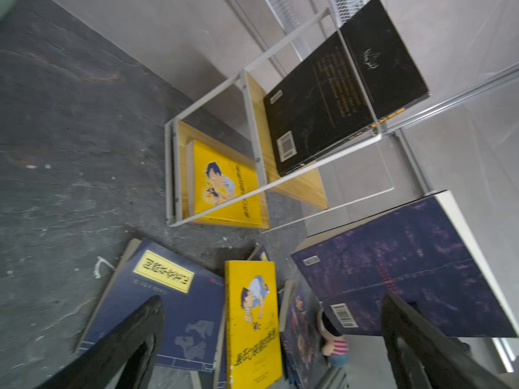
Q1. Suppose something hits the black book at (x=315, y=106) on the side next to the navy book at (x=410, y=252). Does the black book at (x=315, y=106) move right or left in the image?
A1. left

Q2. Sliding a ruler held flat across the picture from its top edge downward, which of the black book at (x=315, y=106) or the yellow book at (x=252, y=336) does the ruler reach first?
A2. the black book

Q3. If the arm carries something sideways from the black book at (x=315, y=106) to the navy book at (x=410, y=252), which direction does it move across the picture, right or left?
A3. right

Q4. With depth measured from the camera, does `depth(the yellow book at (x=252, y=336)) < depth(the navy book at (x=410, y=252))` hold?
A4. no

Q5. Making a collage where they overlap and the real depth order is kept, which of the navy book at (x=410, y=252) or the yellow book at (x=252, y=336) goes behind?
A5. the yellow book

